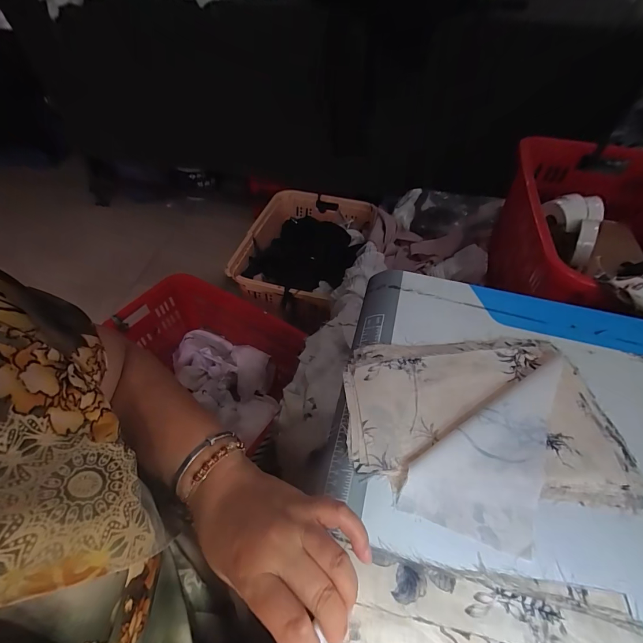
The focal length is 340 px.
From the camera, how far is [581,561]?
0.27 metres

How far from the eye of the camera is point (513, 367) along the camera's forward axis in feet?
1.22

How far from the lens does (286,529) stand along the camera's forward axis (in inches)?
8.45

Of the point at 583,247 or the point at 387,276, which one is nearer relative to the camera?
the point at 387,276

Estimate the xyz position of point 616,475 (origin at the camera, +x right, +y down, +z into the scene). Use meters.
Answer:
(0.253, 0.132, 0.301)

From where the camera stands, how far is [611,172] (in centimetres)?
89.0

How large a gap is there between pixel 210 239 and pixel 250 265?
0.77m

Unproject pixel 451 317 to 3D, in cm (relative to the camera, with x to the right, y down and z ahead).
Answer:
(15.7, -0.5, 42.5)

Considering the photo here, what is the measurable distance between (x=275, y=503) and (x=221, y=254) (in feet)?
6.14

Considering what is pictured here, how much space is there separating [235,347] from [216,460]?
35.65 inches

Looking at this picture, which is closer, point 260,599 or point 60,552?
point 60,552

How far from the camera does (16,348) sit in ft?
0.61

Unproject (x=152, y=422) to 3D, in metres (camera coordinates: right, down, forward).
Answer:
(-0.150, 0.089, 0.290)

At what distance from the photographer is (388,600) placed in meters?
0.24

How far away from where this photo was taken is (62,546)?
0.15 meters

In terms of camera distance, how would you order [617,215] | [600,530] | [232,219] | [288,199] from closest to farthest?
[600,530] → [617,215] → [288,199] → [232,219]

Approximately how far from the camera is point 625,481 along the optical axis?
0.30 meters

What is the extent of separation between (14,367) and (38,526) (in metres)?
0.09

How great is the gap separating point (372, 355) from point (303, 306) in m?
0.74

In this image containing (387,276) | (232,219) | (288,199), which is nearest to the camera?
(387,276)

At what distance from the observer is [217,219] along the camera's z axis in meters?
1.83

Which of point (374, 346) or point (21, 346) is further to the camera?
point (374, 346)

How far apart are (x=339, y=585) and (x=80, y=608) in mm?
138
